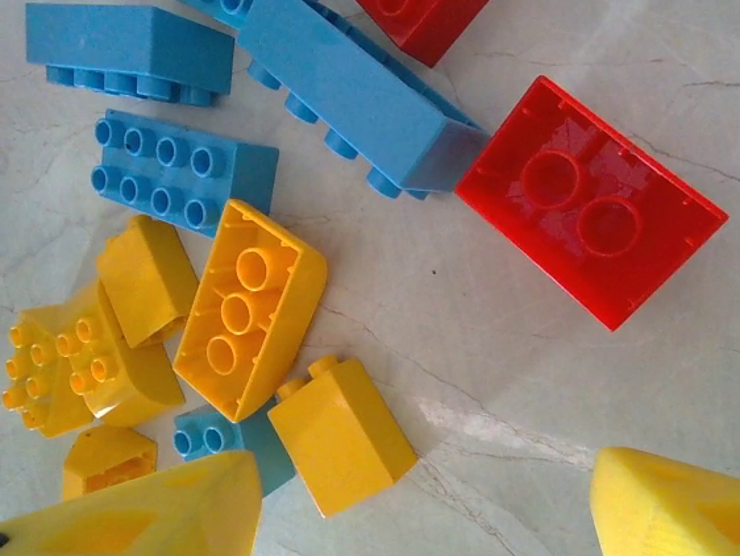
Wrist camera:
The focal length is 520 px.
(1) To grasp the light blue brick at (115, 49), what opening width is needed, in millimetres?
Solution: Looks like 28 mm.
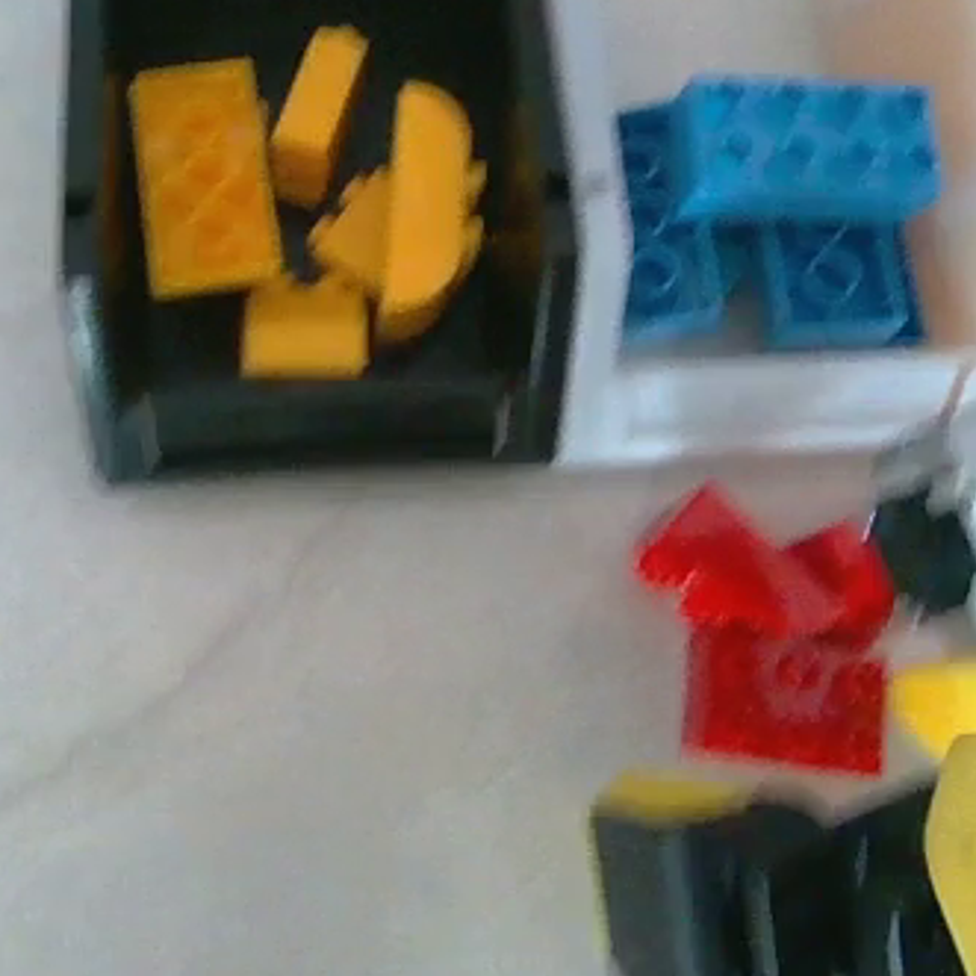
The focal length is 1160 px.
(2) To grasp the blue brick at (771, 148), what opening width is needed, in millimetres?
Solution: Looks like 35 mm.
